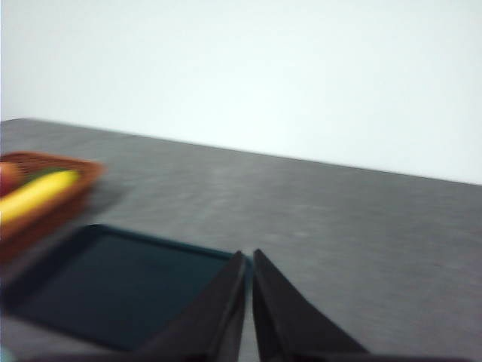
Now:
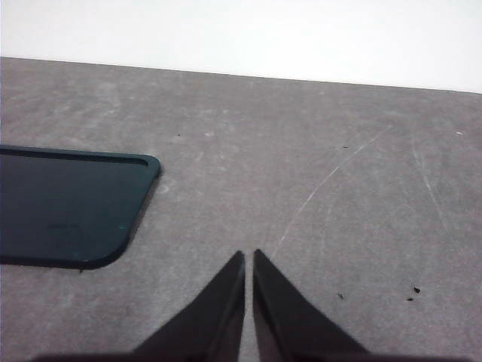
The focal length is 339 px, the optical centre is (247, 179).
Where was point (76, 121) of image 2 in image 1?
[193, 210]
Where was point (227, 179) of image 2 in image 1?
[316, 291]
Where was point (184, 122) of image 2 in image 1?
[281, 218]
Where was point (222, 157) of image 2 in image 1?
[313, 264]
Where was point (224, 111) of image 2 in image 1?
[318, 209]
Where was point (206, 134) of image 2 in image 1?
[300, 235]
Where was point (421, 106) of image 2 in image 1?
out of view
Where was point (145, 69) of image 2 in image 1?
[250, 154]
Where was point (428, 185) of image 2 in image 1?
out of view
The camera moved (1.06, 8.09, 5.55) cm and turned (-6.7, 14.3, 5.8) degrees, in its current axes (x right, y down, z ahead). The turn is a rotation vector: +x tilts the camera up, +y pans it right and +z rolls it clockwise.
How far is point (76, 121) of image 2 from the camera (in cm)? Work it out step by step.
Same point in image 1: (193, 210)
Lens distortion: small
With the camera's turn undone = (193, 210) rotated by (6.7, -14.3, -5.8) degrees = (103, 181)
Parallax in y = 181 - 121 = 60 px
Pixels from centre = 181 - 179 = 2 px
Depth = (focal length × move down - pixels from centre × move ahead) / parallax = (339 × 8.09 - 2 × 5.55) / 60 = (2742.51 - 11.1) / 60 = 2731.41 / 60 = 45.5 cm
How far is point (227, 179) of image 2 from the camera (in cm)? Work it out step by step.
Same point in image 1: (316, 291)
Lens distortion: small
With the camera's turn undone = (316, 291) rotated by (6.7, -14.3, -5.8) degrees = (238, 244)
Parallax in y = 244 - 179 = 65 px
Pixels from centre = 244 - 179 = 65 px
Depth = (focal length × move down - pixels from centre × move ahead) / parallax = (339 × 8.09 - 65 × 5.55) / 65 = (2742.51 - 360.75) / 65 = 2381.76 / 65 = 36.6 cm
